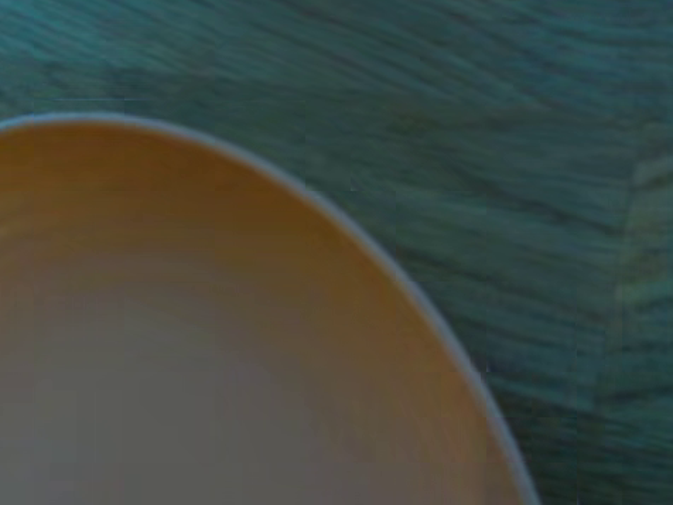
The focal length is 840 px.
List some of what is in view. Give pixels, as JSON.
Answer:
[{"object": "plate", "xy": [136, 415]}]

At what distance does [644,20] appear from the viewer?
14.6 cm

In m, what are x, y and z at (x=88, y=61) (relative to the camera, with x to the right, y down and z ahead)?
(-0.055, -0.043, 0.189)

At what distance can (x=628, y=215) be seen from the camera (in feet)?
0.48

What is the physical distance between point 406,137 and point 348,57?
0.067 feet

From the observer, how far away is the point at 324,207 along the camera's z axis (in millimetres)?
166

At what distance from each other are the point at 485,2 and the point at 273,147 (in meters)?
0.05

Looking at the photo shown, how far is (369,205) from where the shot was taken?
16.3cm

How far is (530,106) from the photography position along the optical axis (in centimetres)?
15.3

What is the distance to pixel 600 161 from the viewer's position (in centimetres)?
14.8

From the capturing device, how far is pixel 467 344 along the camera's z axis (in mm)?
156

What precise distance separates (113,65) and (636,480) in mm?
134

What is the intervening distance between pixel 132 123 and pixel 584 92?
92 millimetres

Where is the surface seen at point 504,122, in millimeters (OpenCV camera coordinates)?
(30, -24, 155)

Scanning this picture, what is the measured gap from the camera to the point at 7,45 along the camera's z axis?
198 millimetres
